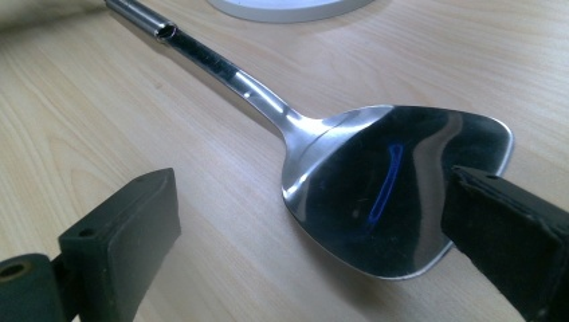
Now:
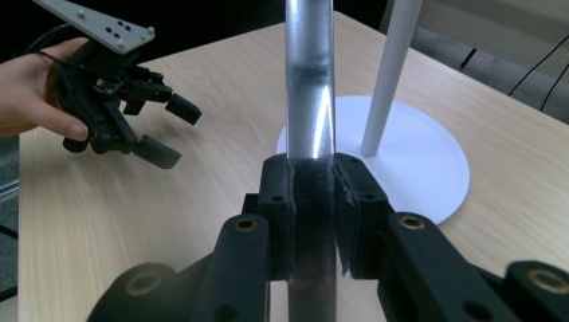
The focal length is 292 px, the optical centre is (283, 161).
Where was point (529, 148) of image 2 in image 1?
out of view
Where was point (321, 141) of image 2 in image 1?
moved
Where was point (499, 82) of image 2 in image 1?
out of view
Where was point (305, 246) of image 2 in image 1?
moved
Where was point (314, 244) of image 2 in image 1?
moved
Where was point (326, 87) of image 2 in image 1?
moved
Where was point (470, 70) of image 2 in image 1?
out of view
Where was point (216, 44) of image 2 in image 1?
out of view
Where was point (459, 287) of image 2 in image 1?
on the gripper
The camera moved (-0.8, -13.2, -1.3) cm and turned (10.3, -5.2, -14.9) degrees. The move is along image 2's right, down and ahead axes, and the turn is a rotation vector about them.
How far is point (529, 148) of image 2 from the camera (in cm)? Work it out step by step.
Match in image 1: out of view, so can't triangulate
Estimated depth ≈ 34.0 cm
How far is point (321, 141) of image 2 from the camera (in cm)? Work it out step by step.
Match in image 1: it moved, so can't triangulate
Estimated depth ≈ 8.7 cm
